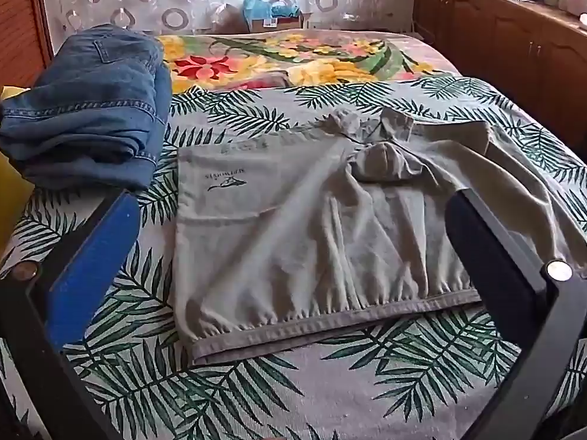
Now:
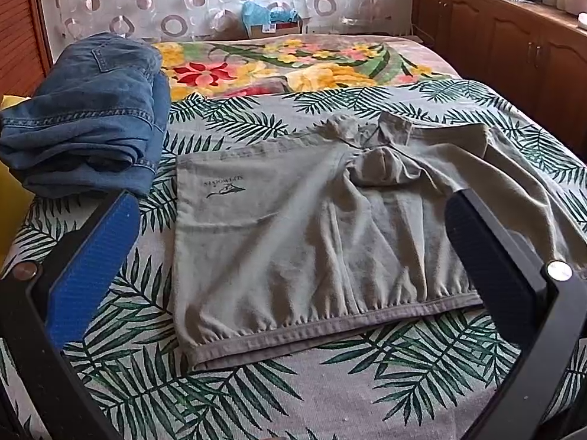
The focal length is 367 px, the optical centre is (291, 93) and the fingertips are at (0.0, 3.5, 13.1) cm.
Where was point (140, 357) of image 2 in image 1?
[140, 351]
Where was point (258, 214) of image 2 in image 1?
[259, 208]
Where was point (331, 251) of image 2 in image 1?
[333, 246]
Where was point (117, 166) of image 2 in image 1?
[119, 157]
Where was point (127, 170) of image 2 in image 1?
[128, 161]
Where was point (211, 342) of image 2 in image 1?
[211, 336]
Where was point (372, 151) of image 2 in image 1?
[374, 146]
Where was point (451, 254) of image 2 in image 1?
[451, 250]
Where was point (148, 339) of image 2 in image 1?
[147, 332]
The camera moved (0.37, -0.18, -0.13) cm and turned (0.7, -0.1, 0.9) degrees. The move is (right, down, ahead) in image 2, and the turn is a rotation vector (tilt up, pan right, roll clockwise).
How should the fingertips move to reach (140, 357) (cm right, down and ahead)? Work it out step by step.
Same point in image 1: (140, 351)
Lens distortion: too large to triangulate
Depth ~ 18.6 cm
Right of the camera ~ -10.3 cm
Down from the camera ~ 18.1 cm
Offset = (right, down, depth) - fingertips = (-10.3, 18.1, 18.6) - (0.0, 3.5, 13.1) = (-10.3, 14.6, 5.5) cm
Between the fingers? no
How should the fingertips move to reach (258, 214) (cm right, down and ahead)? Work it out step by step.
Same point in image 1: (259, 208)
Lens distortion: small
Without the rotation = (259, 208) rotated by (-0.7, 0.1, -0.9) degrees = (261, 213)
Parallax in x = 261 - 258 = 3 px, too small to triangulate
Depth ~ 32.4 cm
Right of the camera ~ -3.0 cm
Down from the camera ~ 11.2 cm
Offset = (right, down, depth) - fingertips = (-3.0, 11.2, 32.4) - (0.0, 3.5, 13.1) = (-3.0, 7.7, 19.3) cm
Between the fingers? no
